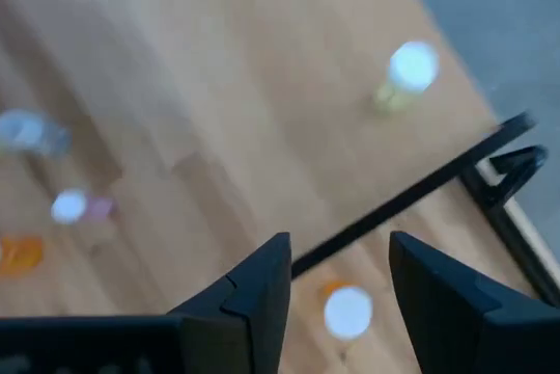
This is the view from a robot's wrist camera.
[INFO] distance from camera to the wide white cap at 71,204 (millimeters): 313
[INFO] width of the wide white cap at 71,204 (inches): 1.2
